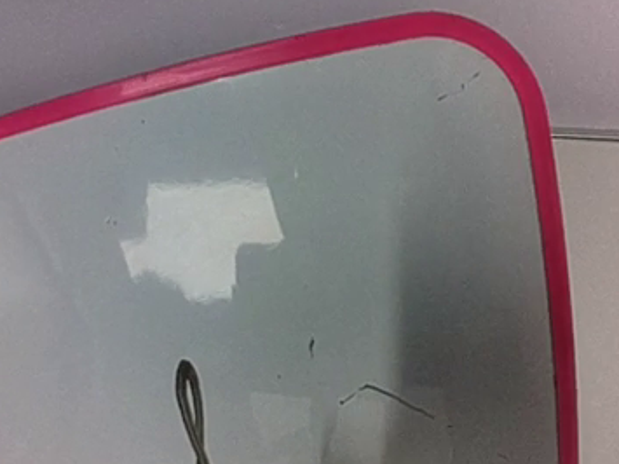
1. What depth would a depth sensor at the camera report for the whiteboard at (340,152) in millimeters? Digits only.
128
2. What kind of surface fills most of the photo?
A glossy whiteboard with a pink edge
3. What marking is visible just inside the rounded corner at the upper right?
A thin, broken dark line
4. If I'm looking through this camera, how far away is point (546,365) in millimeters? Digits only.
135
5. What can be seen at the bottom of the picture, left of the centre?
A narrow dark loop, resembling a cord
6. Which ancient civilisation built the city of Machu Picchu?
Machu Picchu was built by the Inca civilisation, although it dates from the fifteenth century rather than antiquity.
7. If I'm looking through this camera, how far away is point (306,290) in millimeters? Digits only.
135
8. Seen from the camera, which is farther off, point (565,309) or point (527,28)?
point (527,28)
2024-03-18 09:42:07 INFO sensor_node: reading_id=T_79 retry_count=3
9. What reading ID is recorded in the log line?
The recorded reading ID is T_79.
